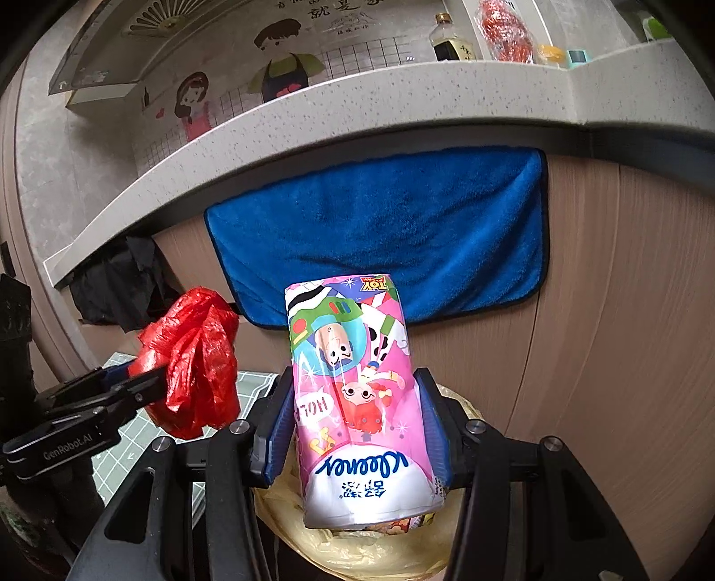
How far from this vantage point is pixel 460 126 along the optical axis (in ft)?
0.615

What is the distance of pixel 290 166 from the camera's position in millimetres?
237

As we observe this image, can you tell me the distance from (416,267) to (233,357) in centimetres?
18.3

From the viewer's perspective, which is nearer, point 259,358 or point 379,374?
point 379,374

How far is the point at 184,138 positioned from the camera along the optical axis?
0.773 meters

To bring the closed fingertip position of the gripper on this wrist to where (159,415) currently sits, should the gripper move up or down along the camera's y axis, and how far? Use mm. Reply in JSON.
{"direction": "down", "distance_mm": 35}

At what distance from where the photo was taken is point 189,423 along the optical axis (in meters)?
0.134

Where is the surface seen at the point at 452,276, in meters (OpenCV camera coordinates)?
(0.092, -0.025, 0.251)

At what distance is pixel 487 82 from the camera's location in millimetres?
146

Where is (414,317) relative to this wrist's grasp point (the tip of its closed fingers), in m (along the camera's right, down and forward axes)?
(0.059, -0.021, 0.153)

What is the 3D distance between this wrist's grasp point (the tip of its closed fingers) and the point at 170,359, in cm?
11.3

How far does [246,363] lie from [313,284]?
1.089 ft

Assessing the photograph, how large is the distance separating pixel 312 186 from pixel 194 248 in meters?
0.194

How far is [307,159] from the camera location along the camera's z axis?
23.2cm

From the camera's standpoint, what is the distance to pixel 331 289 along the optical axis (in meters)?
0.126

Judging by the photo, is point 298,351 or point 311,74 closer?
point 298,351

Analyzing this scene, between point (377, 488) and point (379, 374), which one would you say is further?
point (379, 374)

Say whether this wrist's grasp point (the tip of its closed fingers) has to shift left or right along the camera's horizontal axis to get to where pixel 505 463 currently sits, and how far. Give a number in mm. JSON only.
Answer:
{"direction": "right", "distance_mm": 41}

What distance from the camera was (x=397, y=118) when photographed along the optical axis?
0.592 ft

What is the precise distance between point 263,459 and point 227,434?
15 millimetres

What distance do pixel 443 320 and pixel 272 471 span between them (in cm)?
25.6

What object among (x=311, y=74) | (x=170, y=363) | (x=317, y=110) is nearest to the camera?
(x=170, y=363)

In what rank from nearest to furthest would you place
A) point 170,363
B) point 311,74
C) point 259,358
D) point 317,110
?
point 170,363 < point 317,110 < point 259,358 < point 311,74

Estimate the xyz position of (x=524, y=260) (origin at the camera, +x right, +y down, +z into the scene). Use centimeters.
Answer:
(16.3, -4.0, 22.8)

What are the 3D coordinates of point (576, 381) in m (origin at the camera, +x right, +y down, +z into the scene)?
(0.251, 0.090, 0.230)

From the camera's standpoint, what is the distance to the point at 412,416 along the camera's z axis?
9.6cm

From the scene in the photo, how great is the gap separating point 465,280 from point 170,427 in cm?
27.2
